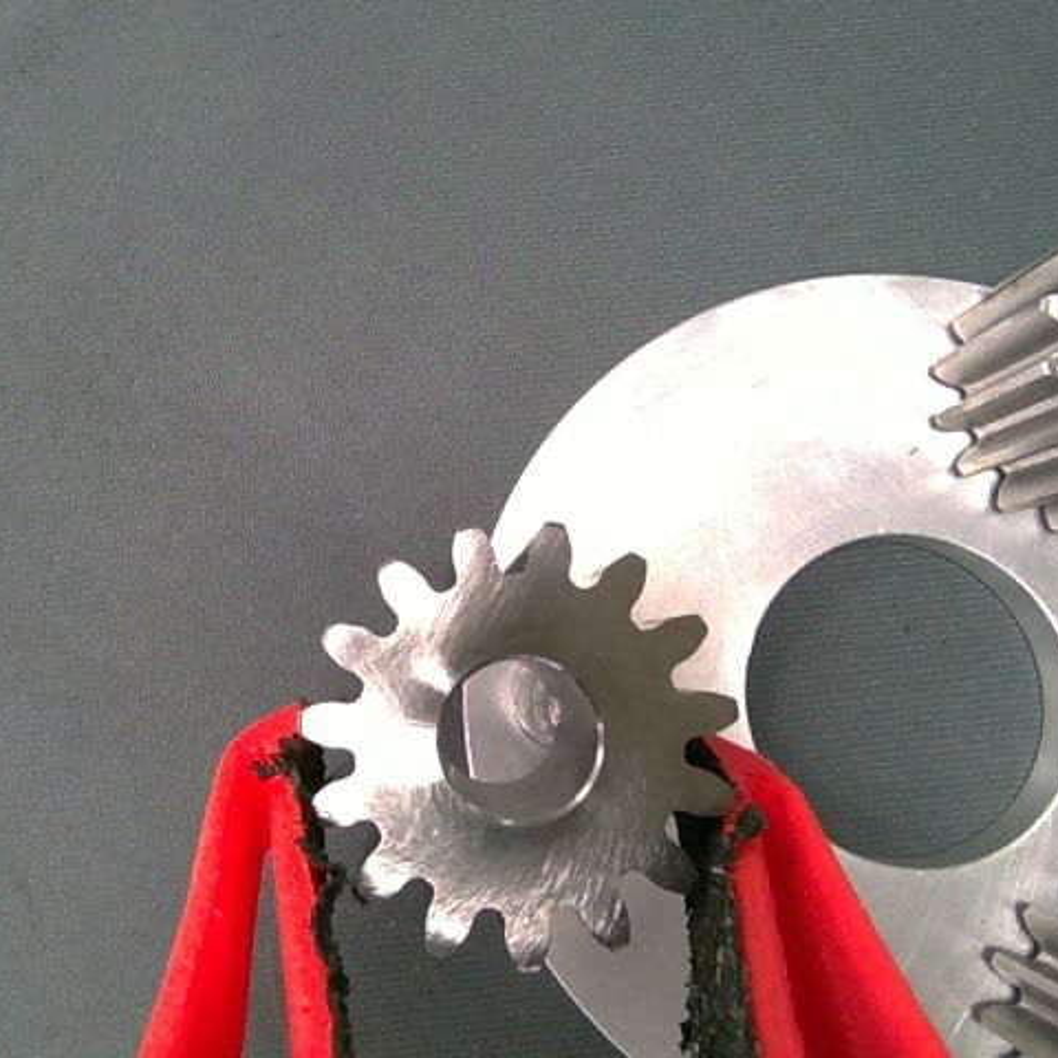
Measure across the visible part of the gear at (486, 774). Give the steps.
Real span: about 3.5 cm
Endpoints: (369, 892), (636, 625)
Apparent span = sqrt((636 - 369)^2 + (892 - 625)^2) = 378 px
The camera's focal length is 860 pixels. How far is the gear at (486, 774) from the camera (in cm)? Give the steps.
Depth = focal length * real span / apparent span = 860 * 3.5 / 378 = 8.0 cm
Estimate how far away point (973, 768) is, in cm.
13.3
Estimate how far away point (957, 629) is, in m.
0.14
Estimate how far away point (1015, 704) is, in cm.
13.4
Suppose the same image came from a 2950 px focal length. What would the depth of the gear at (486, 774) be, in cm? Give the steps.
Depth = focal length * real span / apparent span = 2950 * 3.5 / 378 = 27.3 cm
